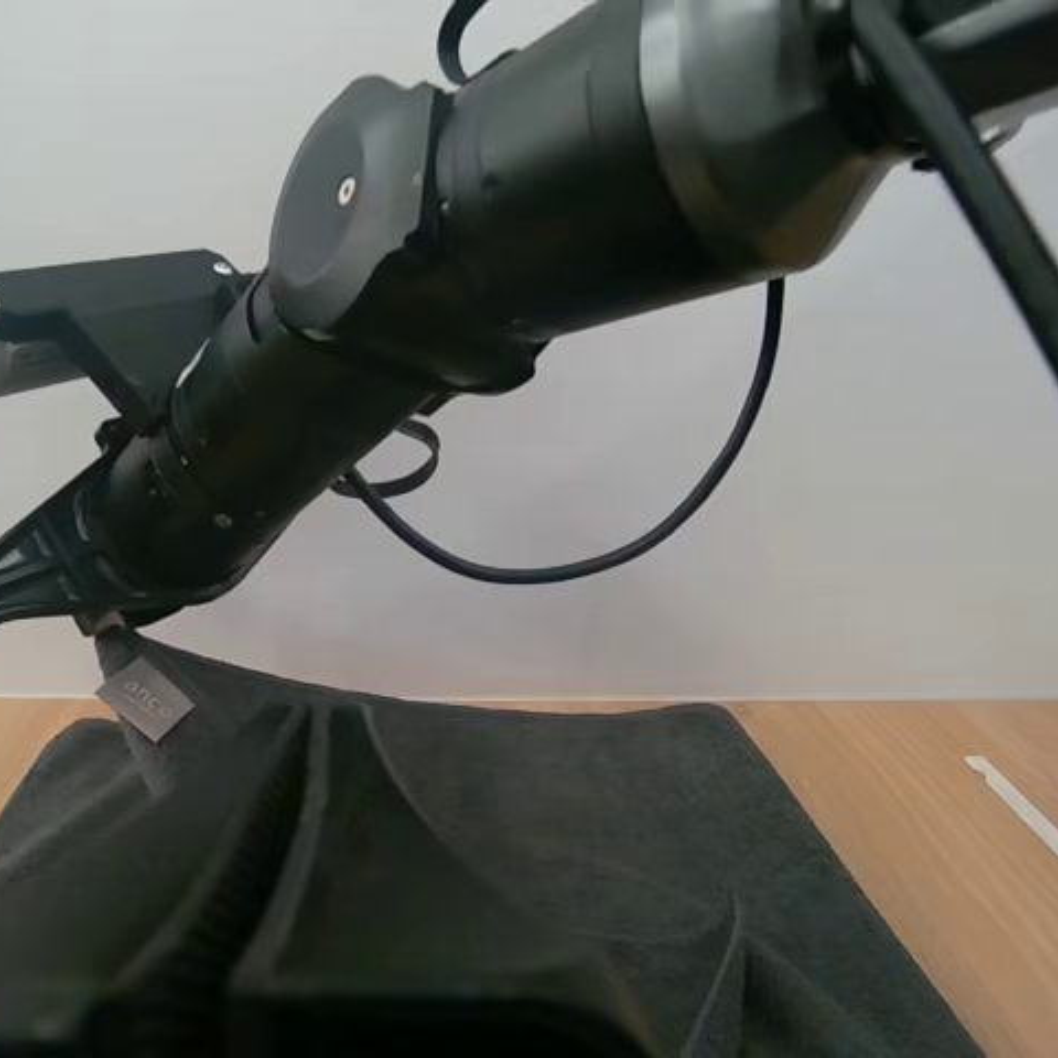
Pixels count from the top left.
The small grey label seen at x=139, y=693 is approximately 0.02 m in width.
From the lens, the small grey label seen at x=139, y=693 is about 0.32 m away.
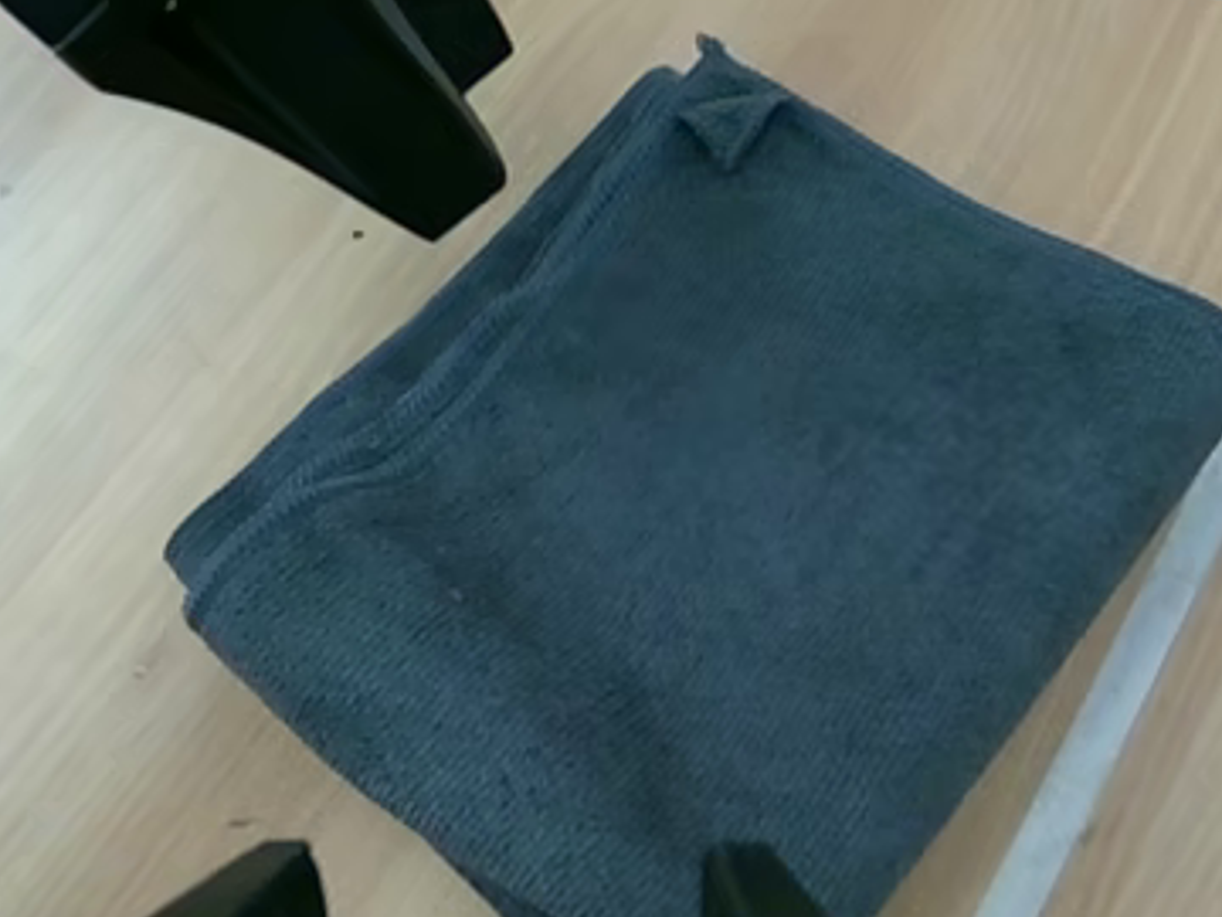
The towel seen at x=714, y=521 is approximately 0.21 m in width.
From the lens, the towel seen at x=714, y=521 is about 0.32 m away.
